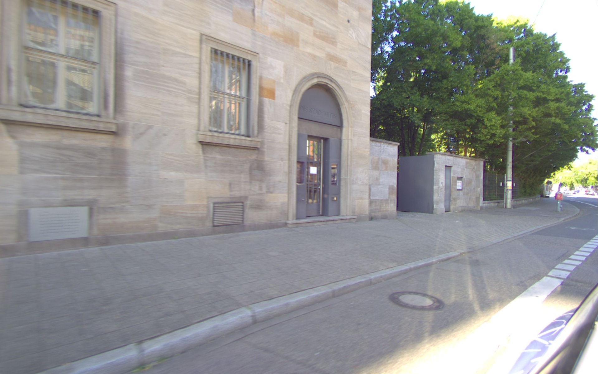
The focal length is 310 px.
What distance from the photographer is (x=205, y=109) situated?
721 cm

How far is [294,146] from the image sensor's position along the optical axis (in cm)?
900

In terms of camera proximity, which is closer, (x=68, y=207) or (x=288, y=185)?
(x=68, y=207)

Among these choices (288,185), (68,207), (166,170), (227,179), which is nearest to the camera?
(68,207)

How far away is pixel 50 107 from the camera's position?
5.47 metres

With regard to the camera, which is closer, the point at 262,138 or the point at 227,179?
the point at 227,179

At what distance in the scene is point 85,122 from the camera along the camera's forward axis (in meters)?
5.65

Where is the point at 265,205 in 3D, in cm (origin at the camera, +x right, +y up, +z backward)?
(-81, -58, -840)

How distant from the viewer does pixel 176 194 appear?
6.85 metres

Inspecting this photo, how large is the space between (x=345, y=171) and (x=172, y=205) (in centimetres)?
597

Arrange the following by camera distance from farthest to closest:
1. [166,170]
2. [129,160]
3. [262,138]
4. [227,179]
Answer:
[262,138], [227,179], [166,170], [129,160]

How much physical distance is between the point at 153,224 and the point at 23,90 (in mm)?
3093

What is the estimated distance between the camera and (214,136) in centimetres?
732

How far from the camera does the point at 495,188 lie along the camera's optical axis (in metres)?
22.7

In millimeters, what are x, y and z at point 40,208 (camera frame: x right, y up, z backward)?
(-4378, -418, -5329)

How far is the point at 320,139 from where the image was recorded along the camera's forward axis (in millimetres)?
10344

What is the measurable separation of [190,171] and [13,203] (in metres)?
3.04

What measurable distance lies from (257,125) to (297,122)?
141 cm

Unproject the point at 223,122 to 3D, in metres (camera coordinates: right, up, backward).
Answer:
(-1.80, 1.47, -7.77)

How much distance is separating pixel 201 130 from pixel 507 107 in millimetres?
20917

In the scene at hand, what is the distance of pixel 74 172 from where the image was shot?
5.64 meters

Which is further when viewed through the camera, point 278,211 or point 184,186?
point 278,211

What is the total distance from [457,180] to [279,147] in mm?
13027
